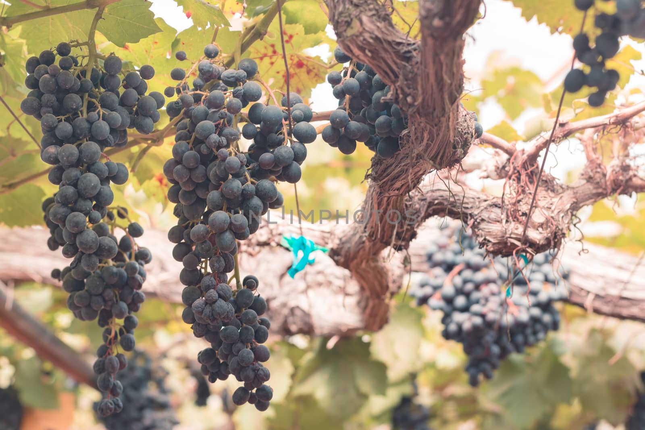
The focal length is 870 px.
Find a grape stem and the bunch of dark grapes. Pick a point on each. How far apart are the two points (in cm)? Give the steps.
Grape stem: at (92, 52), depth ≈ 64.5 cm
Bunch of dark grapes: at (93, 194), depth ≈ 62.0 cm
Gap across the image ≈ 10.6 cm
Depth gap = 64.5 - 62.0 = 2.5 cm
Distance = √(gap across the image² + depth gap²) = √(10.6² + 2.5²) = 10.9 cm
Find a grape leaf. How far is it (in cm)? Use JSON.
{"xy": [340, 377], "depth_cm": 111.1}
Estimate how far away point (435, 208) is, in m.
0.785
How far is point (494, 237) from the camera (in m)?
0.748
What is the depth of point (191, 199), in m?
0.621
